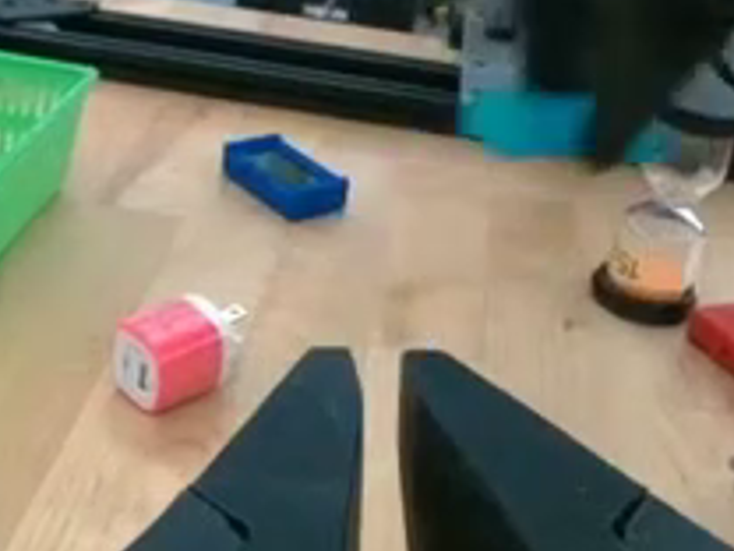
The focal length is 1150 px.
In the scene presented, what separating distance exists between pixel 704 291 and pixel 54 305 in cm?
29.1

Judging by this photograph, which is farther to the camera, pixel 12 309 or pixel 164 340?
pixel 12 309

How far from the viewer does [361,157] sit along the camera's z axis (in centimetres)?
61.5

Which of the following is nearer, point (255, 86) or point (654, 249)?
point (654, 249)

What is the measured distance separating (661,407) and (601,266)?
0.093 m

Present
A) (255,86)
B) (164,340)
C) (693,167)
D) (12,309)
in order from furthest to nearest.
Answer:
1. (255,86)
2. (693,167)
3. (12,309)
4. (164,340)

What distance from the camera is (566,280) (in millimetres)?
528

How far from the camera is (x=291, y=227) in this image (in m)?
0.535

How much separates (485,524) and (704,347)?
0.432 m

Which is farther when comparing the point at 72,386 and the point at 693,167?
the point at 693,167

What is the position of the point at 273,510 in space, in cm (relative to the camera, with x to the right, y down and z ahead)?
(-0.6, 1.5, 7.4)

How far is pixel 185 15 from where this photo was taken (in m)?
0.758

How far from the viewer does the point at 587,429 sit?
43.3 cm

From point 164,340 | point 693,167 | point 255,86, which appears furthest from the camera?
point 255,86

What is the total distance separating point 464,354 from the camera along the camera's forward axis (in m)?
0.464

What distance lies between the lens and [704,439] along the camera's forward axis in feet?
1.442

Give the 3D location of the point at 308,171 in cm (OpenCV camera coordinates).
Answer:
(-2.9, -5.2, 56.2)

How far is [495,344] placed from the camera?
47.5cm

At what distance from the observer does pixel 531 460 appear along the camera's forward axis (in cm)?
8.3

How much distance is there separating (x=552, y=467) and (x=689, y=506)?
0.341 metres

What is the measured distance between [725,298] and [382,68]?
261mm

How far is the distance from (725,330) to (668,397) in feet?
0.140

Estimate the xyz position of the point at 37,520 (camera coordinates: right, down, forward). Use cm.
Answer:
(-10.2, 7.5, 34.9)
